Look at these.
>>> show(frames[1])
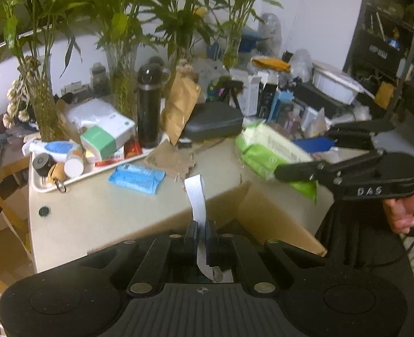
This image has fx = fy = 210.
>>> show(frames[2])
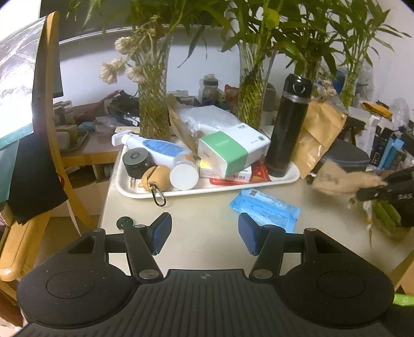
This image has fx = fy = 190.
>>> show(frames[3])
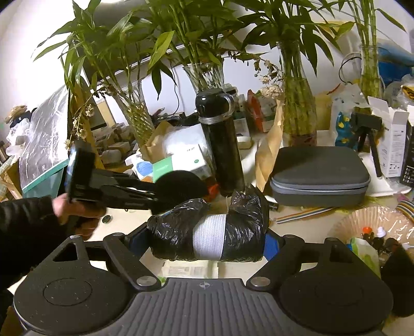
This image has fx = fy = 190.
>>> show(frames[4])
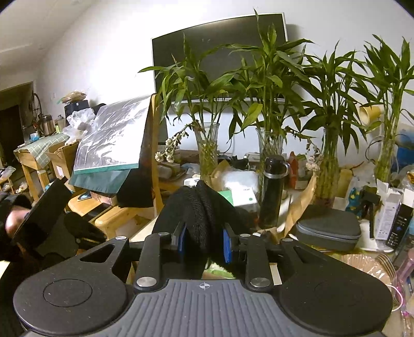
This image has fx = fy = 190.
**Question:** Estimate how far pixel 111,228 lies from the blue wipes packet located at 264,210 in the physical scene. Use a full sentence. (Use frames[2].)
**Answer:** The real-world distance between the blue wipes packet located at 264,210 and pixel 111,228 is approximately 27.9 cm.

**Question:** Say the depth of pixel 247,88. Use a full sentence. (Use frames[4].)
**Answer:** In camera coordinates, pixel 247,88 has a depth of 57.2 cm.

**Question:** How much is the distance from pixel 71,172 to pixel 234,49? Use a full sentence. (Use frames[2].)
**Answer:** The direct distance between pixel 71,172 and pixel 234,49 works out to 99.8 cm.

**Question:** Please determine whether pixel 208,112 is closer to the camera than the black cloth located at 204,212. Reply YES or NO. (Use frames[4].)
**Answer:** NO

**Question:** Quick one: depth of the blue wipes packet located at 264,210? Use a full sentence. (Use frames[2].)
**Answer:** The range from the camera to the blue wipes packet located at 264,210 is 34.2 cm.

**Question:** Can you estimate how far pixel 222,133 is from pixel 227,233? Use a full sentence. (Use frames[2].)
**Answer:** The segment joining pixel 227,233 and pixel 222,133 has a length of 21.0 cm.

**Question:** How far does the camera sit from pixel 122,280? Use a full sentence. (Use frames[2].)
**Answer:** The scene depth at pixel 122,280 is 5.5 cm.

